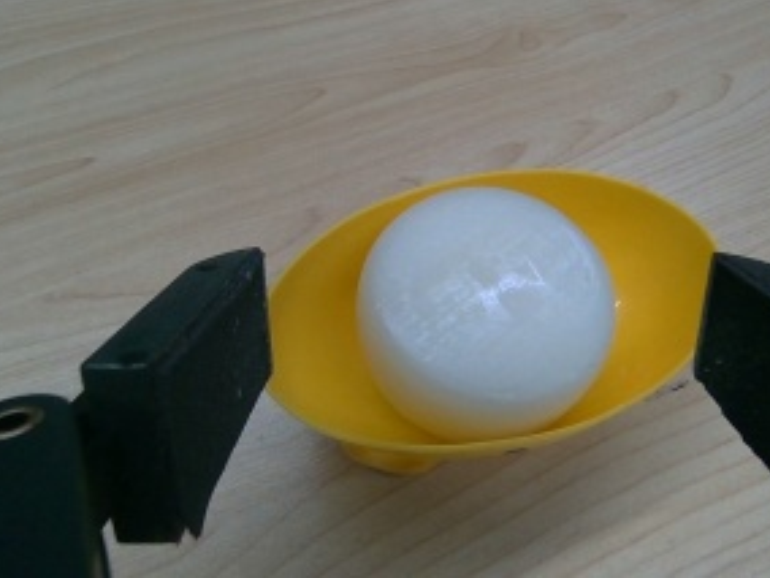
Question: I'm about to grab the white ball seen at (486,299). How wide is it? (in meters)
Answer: approximately 0.063 m

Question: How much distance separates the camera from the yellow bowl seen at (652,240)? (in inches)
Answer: approximately 6.8 in

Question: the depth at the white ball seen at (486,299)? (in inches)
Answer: approximately 5.5 in

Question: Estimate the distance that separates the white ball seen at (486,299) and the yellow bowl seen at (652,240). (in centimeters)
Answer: approximately 6.4 cm

